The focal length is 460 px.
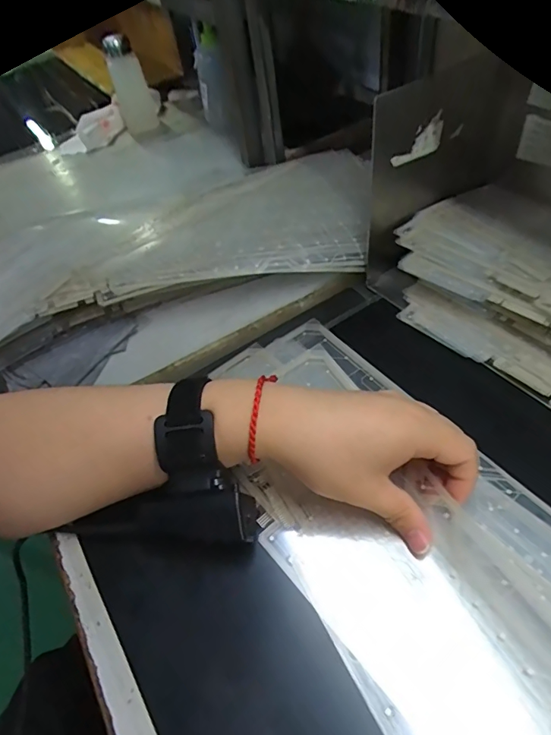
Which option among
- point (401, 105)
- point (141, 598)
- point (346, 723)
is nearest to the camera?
point (346, 723)

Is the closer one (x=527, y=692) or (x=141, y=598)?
(x=527, y=692)

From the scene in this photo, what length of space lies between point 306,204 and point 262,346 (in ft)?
0.529

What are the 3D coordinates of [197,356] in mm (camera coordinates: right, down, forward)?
(-73, -10, 426)

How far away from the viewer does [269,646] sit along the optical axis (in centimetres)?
26.0

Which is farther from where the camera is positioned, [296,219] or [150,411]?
[296,219]

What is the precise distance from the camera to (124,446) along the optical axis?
0.907 feet

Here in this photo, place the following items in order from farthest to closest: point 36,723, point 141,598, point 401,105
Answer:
point 36,723 → point 401,105 → point 141,598

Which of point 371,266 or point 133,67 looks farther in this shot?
point 133,67

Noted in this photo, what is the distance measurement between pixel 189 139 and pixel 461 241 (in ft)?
1.855

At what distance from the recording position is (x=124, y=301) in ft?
1.364

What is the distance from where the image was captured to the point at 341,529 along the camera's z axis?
0.983 ft

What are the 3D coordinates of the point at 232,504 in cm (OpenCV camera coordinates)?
(-2.6, 8.3, 27.7)

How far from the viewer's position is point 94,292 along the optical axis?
401 millimetres

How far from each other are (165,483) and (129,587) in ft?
0.217

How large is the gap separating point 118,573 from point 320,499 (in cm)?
14.0

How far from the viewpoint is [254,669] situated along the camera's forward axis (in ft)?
0.834

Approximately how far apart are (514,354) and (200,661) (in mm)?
317

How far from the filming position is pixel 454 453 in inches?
10.75

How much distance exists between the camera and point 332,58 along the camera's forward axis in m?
0.777

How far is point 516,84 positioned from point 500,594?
45.5 centimetres

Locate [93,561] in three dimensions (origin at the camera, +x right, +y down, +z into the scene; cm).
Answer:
(-11.9, 12.7, 29.9)

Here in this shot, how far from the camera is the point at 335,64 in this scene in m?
0.786
